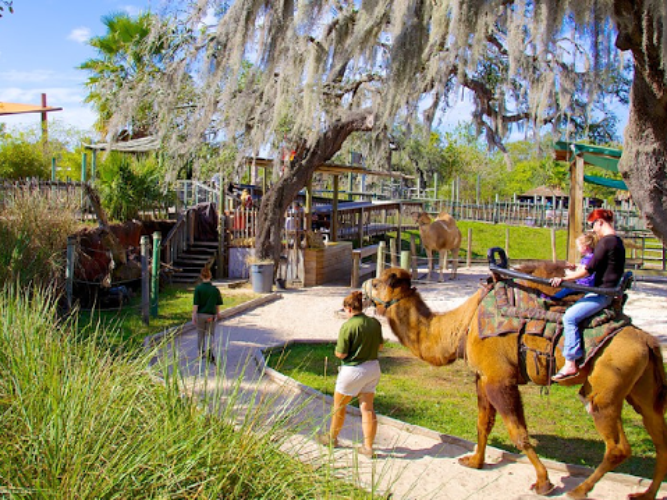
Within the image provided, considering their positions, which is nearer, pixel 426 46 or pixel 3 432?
pixel 3 432

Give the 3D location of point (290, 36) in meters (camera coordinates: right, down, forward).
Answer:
(-0.59, -2.90, 9.31)

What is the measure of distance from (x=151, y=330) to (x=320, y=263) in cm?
796

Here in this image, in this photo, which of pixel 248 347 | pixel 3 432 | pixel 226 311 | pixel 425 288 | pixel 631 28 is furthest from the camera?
pixel 425 288

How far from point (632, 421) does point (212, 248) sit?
14238mm

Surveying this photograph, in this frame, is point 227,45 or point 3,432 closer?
point 3,432

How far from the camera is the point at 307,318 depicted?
13011mm

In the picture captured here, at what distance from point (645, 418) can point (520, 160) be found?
60.9 meters

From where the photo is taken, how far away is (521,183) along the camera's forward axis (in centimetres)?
6251

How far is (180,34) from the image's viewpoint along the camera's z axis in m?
14.8

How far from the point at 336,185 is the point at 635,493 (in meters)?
16.5

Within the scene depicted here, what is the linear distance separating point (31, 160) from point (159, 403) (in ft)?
83.7

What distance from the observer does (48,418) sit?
357cm

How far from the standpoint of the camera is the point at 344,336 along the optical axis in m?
5.54

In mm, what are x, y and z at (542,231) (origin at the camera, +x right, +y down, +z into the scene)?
(10530, -913, 34447)

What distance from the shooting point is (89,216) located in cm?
1633

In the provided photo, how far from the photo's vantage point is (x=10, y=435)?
367cm

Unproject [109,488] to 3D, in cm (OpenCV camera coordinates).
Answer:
(-100, 106, 305)

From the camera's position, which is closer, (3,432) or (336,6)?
(3,432)

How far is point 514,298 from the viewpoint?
211 inches

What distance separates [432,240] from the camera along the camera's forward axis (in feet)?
63.5

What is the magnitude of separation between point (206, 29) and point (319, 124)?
4.10m

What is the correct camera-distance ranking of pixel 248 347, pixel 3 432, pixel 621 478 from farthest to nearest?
pixel 248 347 → pixel 621 478 → pixel 3 432
